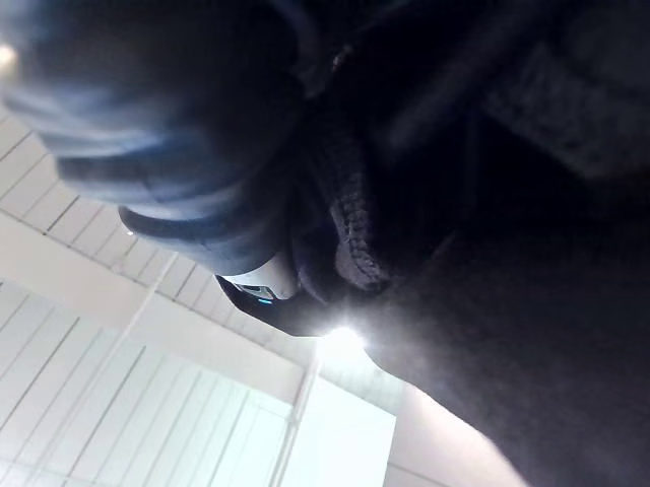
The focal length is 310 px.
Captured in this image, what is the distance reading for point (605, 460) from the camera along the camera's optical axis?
2.30 inches

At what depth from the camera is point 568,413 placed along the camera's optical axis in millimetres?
61

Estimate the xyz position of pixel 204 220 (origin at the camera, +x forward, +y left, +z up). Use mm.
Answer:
(65, 23, 7)

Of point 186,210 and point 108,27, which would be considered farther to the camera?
point 186,210

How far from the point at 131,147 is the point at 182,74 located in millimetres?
17

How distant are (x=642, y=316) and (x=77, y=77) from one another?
0.091 metres

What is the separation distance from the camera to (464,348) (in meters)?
0.067

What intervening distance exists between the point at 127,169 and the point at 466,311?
2.78 inches

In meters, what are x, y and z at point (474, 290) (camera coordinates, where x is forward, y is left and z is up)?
(0.063, -0.033, -0.007)

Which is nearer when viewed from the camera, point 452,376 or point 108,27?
point 108,27

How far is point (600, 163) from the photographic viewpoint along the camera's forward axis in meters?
0.056

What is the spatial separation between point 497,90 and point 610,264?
0.037 m

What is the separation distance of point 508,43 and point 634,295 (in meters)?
0.048

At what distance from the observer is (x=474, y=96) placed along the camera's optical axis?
6.0 cm

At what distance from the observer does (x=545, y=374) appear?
2.37 inches

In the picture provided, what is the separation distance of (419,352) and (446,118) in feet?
0.170

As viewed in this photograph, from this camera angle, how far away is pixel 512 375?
65mm

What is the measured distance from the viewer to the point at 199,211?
0.204ft

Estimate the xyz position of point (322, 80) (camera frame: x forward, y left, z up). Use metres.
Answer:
(0.062, -0.001, 0.035)

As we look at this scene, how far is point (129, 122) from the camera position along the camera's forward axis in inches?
1.82

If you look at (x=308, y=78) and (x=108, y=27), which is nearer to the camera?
(x=108, y=27)
